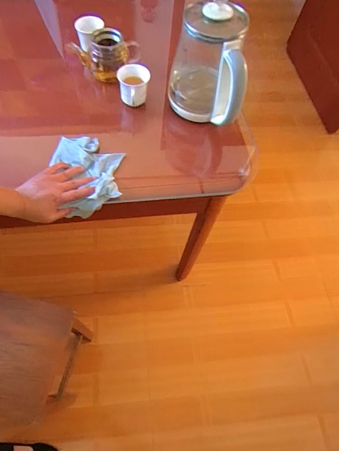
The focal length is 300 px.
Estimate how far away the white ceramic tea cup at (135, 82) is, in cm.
68.9
